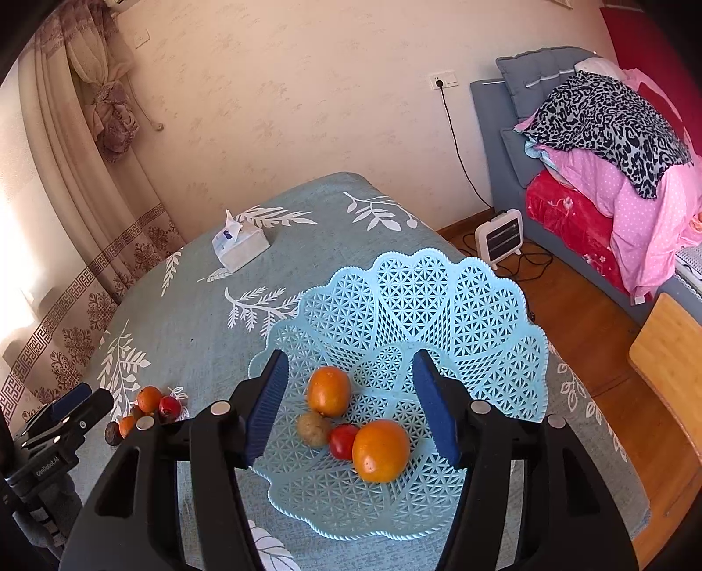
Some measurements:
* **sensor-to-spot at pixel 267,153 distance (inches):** 42.9
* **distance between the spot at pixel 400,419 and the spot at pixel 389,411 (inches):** 0.5
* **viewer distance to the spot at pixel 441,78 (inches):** 40.2
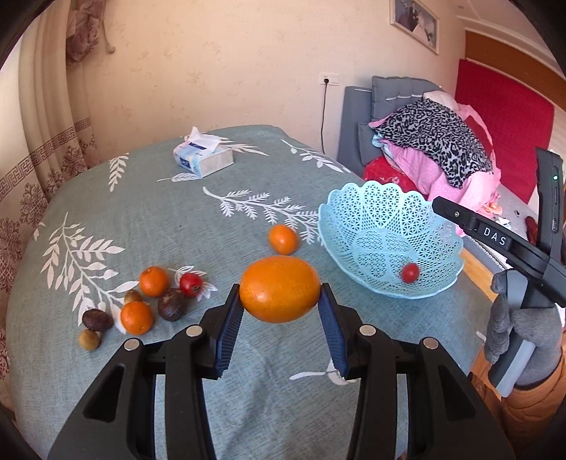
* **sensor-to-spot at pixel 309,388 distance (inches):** 6.6
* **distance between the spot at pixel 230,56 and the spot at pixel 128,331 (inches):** 51.8
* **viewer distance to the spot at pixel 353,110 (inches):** 55.1
